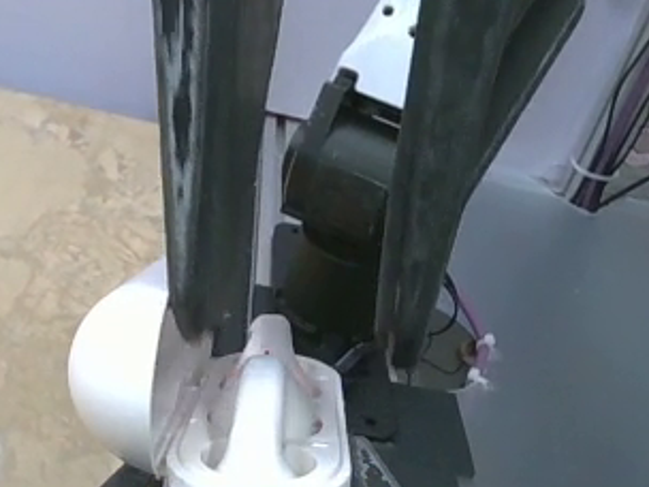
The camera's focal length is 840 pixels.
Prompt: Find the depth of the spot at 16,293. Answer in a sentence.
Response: It's 472 mm away.

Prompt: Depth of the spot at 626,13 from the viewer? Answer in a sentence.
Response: The camera is 715 mm from the spot at 626,13.

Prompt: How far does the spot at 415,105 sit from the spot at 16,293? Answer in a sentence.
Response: That's roughly 423 mm.

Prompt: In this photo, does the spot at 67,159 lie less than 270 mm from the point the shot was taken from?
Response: no

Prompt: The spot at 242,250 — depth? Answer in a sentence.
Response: The spot at 242,250 sits about 119 mm away.

